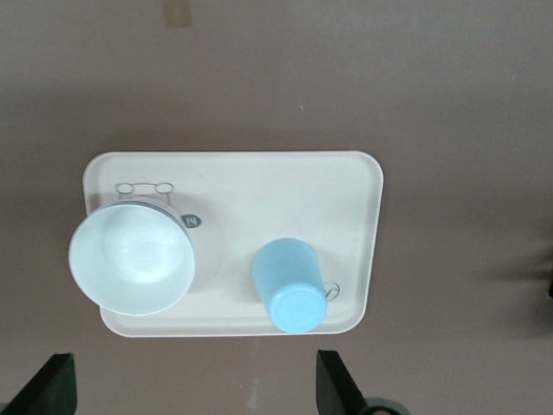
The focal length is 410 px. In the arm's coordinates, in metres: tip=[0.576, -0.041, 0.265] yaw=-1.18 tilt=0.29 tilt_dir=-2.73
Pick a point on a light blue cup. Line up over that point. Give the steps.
Light blue cup: pixel (286, 271)
Where the gripper would land: (210, 169)
Error right in the picture ~ 0.072 m
Error up in the picture ~ -0.086 m
Picture right, in the arm's axes = (cos(yaw), sin(yaw)) = (cos(-1.18), sin(-1.18)) = (0.381, -0.925)
Picture up, in the arm's axes = (-sin(yaw), cos(yaw)) = (0.925, 0.381)
Move = error right * picture right + error up * picture up = 0.072 * (0.381, -0.925) + (-0.086) * (0.925, 0.381) = (-0.052, -0.099) m
New position = tip + move = (0.576, -0.041) + (-0.052, -0.099) = (0.524, -0.140) m
Length of the move = sqrt((-0.052)**2 + (-0.099)**2) = 0.112 m
Already lined up (within 0.02 m)? 0.112 >= 0.02, so no
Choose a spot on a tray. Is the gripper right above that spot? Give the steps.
Tray: pixel (239, 200)
Where the gripper would land: (210, 169)
Error right in the picture ~ 0.029 m
Error up in the picture ~ -0.035 m
Picture right, in the arm's axes = (cos(yaw), sin(yaw)) = (cos(-1.18), sin(-1.18)) = (0.381, -0.925)
Picture up, in the arm's axes = (-sin(yaw), cos(yaw)) = (0.925, 0.381)
Move = error right * picture right + error up * picture up = 0.029 * (0.381, -0.925) + (-0.035) * (0.925, 0.381) = (-0.021, -0.040) m
New position = tip + move = (0.576, -0.041) + (-0.021, -0.040) = (0.555, -0.081) m
Length of the move = sqrt((-0.021)**2 + (-0.040)**2) = 0.045 m
Lined up (within 0.02 m)? 0.045 >= 0.02, so no
